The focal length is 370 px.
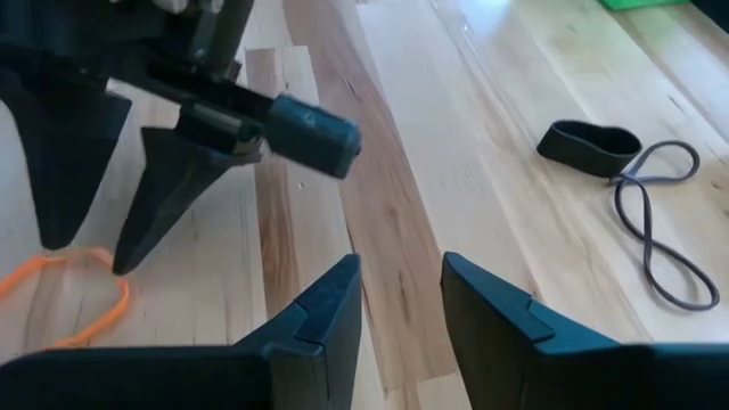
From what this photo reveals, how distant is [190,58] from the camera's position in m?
0.13

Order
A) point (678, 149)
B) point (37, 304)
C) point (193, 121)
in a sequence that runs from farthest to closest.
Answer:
point (678, 149), point (37, 304), point (193, 121)

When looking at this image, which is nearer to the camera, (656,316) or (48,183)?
(48,183)

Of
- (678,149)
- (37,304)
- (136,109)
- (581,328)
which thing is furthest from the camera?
(678,149)

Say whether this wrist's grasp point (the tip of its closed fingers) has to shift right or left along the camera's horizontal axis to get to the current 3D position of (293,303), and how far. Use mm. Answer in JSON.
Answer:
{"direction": "left", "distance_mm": 26}

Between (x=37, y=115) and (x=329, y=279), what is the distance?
0.13m

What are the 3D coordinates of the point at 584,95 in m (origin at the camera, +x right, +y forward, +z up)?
(0.152, 0.264, 0.079)

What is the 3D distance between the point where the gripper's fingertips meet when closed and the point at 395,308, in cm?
7.0

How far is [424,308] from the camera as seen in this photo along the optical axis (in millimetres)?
174

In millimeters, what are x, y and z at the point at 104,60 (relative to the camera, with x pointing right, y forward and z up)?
(-99, 135, 53)

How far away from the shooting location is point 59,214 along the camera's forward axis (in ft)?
0.50

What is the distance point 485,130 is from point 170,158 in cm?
18.1

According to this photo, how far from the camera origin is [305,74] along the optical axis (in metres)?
0.25

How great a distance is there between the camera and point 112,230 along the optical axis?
0.592ft

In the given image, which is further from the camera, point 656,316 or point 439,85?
point 439,85

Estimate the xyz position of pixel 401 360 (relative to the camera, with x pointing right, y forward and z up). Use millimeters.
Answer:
(13, 162, -68)

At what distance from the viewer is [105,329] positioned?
0.16m

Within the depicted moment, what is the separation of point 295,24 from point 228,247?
0.18 m

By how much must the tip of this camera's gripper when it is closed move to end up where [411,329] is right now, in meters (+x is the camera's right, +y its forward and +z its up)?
(0.008, 0.059, -0.038)

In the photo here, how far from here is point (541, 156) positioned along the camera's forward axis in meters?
0.23

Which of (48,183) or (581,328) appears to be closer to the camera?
(581,328)

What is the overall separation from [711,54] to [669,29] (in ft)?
0.13

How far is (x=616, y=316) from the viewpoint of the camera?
0.592ft

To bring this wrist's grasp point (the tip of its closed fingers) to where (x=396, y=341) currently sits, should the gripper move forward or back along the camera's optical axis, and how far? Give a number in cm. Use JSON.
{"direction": "forward", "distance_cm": 5.6}

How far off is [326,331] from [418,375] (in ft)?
0.38

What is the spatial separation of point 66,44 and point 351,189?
5.16 inches

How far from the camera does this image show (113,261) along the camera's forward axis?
0.16 meters
